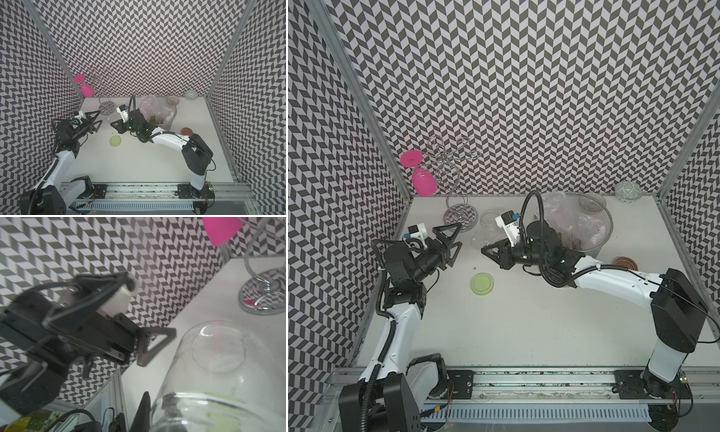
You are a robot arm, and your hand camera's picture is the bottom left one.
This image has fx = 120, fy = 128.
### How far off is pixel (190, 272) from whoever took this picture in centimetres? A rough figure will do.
53

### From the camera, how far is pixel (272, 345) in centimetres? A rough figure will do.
25

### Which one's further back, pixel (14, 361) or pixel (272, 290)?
pixel (14, 361)

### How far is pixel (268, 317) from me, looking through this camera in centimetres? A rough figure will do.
28

